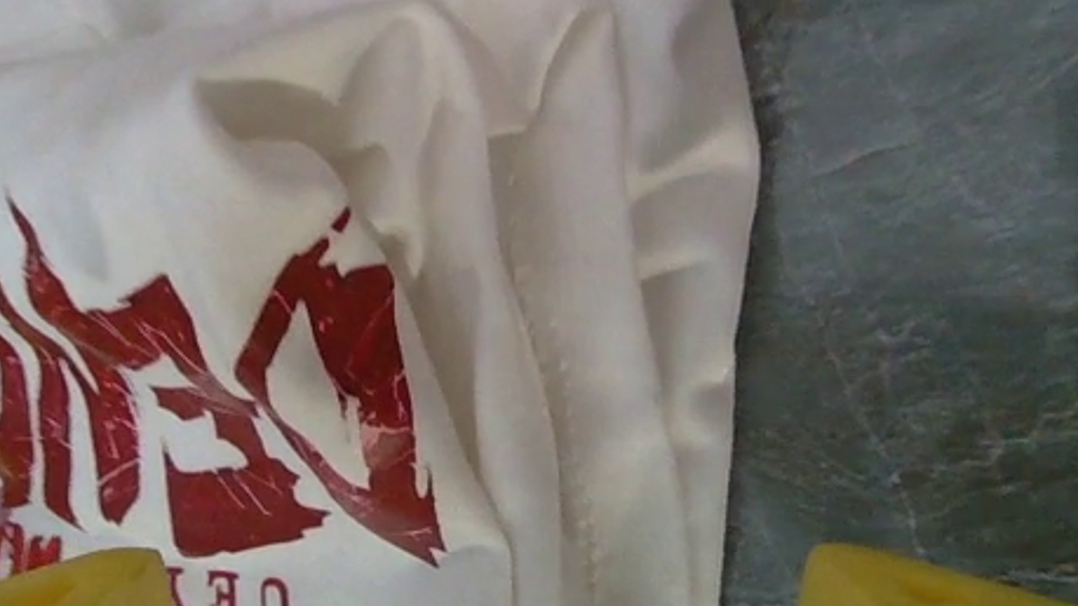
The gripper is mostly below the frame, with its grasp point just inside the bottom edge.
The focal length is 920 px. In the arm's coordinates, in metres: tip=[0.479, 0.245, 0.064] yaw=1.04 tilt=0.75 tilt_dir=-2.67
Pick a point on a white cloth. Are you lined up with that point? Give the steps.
White cloth: at (243, 186)
Spot straight below the gripper: (614, 512)
Error right in the image ≈ -0.027 m
Error up in the image ≈ 0.041 m
Image right, in the arm's axes = (cos(yaw), sin(yaw)) = (cos(1.04), sin(1.04)) = (0.506, 0.862)
Image up, in the arm's axes = (-sin(yaw), cos(yaw)) = (-0.862, 0.506)
Move = error right × image right + error up × image up = -0.027 × (0.506, 0.862) + 0.041 × (-0.862, 0.506) = (-0.049, -0.003) m
Target = tip + move = (0.479, 0.245) + (-0.049, -0.003) = (0.430, 0.242) m
Length of the move = √((-0.049)² + (-0.003)²) = 0.049 m
Lined up (within 0.02 m)? 0.049 ≥ 0.02, so no
